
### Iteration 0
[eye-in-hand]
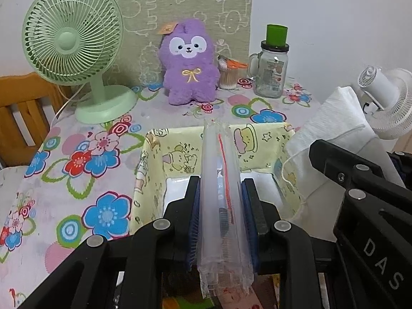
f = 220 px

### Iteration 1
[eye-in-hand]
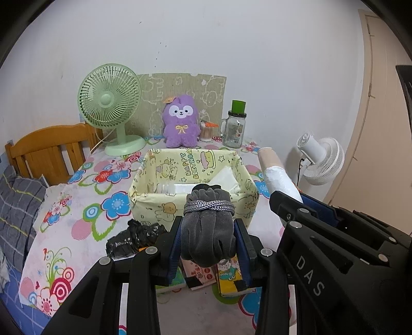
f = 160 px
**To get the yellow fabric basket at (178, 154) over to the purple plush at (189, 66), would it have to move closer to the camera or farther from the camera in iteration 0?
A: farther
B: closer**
A

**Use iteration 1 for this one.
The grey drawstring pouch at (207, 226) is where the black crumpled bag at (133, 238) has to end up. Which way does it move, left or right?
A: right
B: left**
A

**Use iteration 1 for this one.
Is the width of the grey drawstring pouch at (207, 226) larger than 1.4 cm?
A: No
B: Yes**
B

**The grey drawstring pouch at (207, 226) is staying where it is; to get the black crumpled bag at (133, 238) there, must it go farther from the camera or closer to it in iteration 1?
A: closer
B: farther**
A

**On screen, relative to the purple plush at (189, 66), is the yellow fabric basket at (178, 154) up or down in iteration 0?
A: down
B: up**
A

